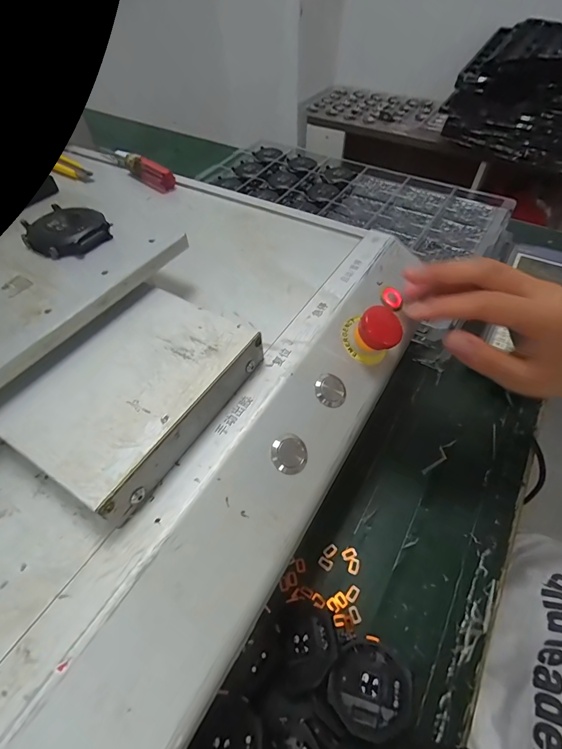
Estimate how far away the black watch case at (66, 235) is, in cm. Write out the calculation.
Edges: (22, 236), (110, 225)
Real size parallel to the image plane: about 5.9 cm
Size in pixels = sqrt((110 - 22)^2 + (236 - 225)^2) = 89 px
Focal length: about 360 px
Distance = focal length * real size / size in pixels = 360 * 5.9 / 89 = 23.9 cm
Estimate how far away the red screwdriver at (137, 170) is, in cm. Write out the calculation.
Edges: (99, 149), (174, 189)
Real size parallel to the image plane: about 9.0 cm
Size in pixels = sqrt((174 - 99)^2 + (189 - 149)^2) = 85 px
Distance = focal length * real size / size in pixels = 360 * 9.0 / 85 = 38.1 cm
